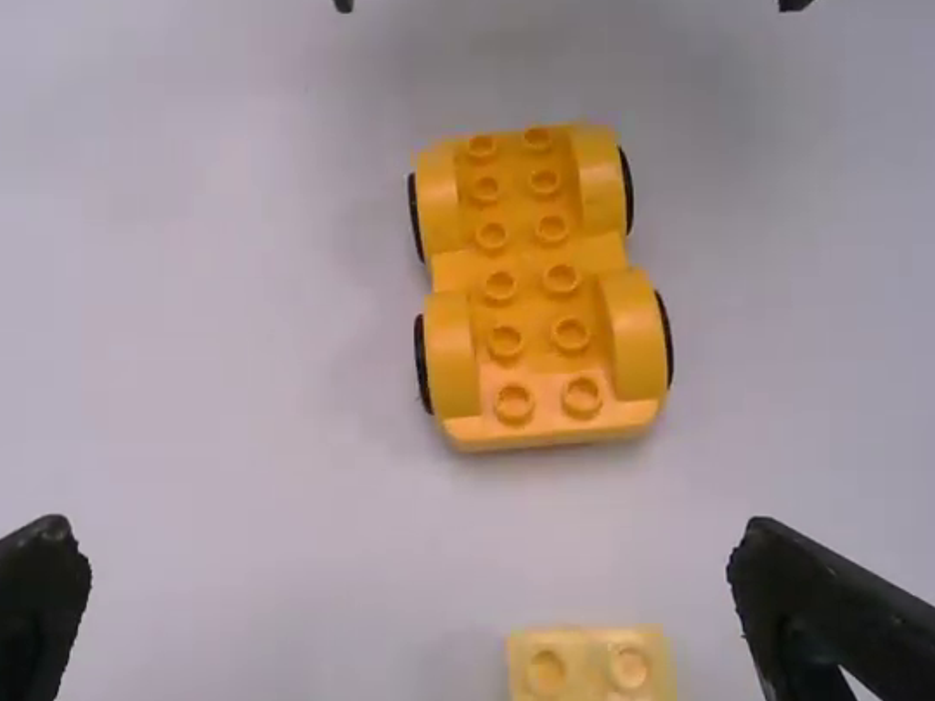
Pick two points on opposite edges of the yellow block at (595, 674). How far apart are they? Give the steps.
Physical span: about 3.1 cm
Edges: (509, 674), (672, 674)
Span in the image = 672 - 509 = 163 px
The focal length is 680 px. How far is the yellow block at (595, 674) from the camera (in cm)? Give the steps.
Depth = focal length * physical span / span in the image = 680 * 3.1 / 163 = 12.9 cm
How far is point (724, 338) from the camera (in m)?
0.182
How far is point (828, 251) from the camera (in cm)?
18.9
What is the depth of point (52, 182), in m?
0.254
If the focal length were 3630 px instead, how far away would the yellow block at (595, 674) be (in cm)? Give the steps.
Depth = focal length * physical span / span in the image = 3630 * 3.1 / 163 = 69.0 cm
